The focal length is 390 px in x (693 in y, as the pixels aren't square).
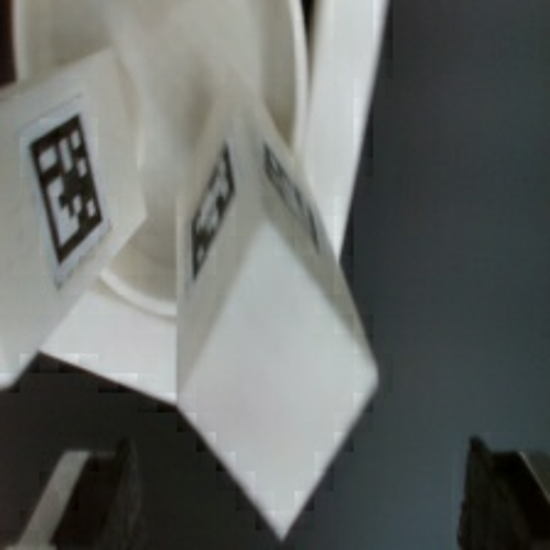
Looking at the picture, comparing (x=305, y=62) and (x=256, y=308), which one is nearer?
(x=256, y=308)

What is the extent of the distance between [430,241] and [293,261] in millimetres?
120

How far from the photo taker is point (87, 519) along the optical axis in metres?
0.067

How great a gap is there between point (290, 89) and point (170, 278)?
0.068 meters

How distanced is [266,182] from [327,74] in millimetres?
52

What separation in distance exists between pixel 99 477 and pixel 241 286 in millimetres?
36

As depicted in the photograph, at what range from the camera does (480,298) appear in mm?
193

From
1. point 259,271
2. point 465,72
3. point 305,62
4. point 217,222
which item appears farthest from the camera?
point 465,72

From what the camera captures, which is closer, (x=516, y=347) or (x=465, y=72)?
(x=465, y=72)

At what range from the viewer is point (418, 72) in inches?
6.64

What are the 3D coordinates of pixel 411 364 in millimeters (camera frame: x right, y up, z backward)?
(68, -27, -200)

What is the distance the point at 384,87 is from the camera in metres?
0.169

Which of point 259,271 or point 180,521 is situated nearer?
point 259,271

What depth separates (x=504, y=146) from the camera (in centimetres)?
17.7

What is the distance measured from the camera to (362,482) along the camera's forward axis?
214 mm

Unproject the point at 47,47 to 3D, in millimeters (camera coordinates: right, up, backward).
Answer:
(-88, 48, -149)

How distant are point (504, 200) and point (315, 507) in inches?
5.15

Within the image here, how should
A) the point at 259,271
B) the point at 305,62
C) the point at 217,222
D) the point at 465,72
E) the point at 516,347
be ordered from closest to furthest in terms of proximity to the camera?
the point at 259,271, the point at 217,222, the point at 305,62, the point at 465,72, the point at 516,347

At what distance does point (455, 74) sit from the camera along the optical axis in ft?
0.556

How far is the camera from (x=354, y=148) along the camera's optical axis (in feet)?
0.475

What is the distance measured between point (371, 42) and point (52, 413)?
0.595 ft

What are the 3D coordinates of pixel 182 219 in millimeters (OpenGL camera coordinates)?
(-34, 10, -136)

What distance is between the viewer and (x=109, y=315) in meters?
0.156
